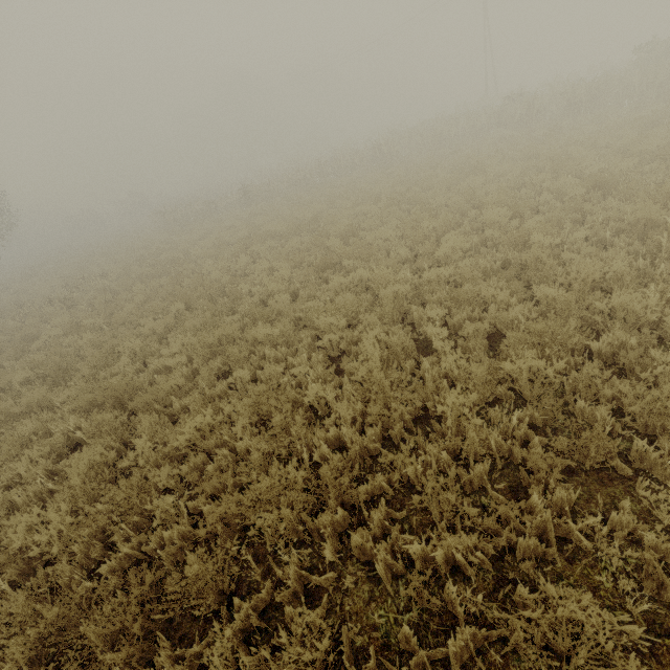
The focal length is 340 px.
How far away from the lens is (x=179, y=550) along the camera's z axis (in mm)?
3748

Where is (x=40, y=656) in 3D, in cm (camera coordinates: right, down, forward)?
(-287, 313, 326)

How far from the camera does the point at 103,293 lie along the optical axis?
13.5m

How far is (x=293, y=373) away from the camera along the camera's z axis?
20.0 ft

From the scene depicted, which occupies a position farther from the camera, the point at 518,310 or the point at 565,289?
the point at 565,289

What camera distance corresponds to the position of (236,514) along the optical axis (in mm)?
3578

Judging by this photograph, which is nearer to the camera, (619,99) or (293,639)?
(293,639)

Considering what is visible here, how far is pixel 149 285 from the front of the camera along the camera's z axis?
12203mm

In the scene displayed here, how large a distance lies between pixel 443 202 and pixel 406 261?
3.99 m

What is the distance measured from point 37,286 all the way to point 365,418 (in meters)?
23.7

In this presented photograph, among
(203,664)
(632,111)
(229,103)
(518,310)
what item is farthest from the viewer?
(229,103)

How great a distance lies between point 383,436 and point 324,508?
1.28m

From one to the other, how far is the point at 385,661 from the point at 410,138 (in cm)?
2884

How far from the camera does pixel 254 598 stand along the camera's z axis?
9.88 feet

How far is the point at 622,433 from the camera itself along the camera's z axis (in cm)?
357

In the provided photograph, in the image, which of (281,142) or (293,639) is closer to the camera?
(293,639)

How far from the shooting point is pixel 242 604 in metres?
2.96

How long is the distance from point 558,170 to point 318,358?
10.5m

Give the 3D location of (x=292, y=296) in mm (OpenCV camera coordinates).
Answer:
(-1146, -1033, 9055)

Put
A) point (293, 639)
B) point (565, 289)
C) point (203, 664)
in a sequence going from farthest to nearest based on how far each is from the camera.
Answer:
1. point (565, 289)
2. point (203, 664)
3. point (293, 639)

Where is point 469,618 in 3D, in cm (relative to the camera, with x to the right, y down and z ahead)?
(108, 227, 268)

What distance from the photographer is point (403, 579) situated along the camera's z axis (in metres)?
3.03
